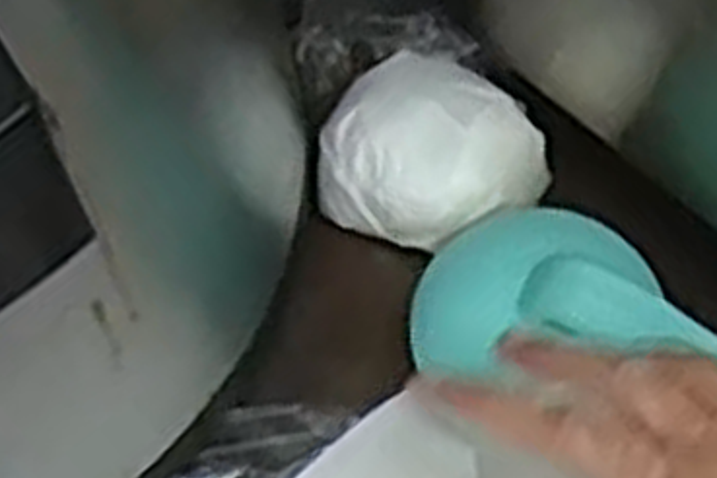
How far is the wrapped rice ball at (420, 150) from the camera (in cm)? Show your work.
Edge pixels: (316, 174), (552, 174)
True size ≈ 9.5 cm
Apparent size = 552 - 316 = 236 px
Focal length ≈ 1560 px
Depth = focal length * true size / apparent size = 1560 * 9.5 / 236 = 62.8 cm
